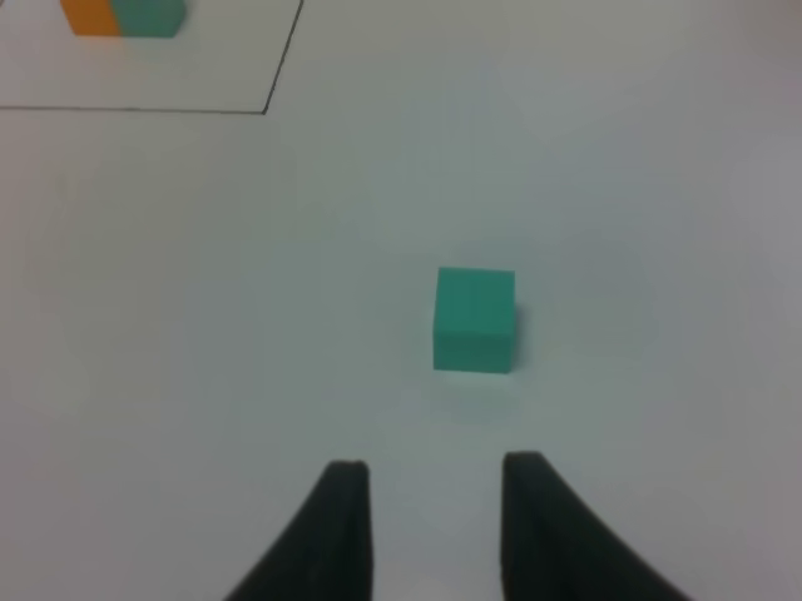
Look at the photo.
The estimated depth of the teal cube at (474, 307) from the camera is 38.4 cm.
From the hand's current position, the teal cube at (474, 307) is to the right.
